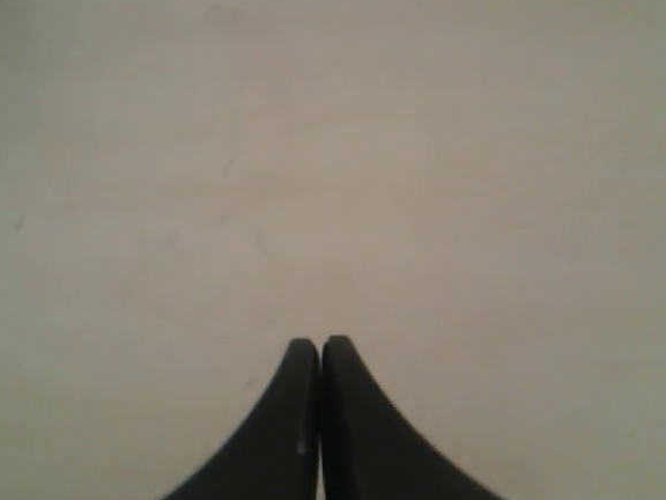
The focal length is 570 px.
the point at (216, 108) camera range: 265 millimetres
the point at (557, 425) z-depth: 217 millimetres
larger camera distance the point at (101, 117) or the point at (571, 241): The point at (101, 117)
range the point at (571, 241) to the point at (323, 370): 162 millimetres
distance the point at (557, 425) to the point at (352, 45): 183 millimetres
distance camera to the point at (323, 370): 103 millimetres
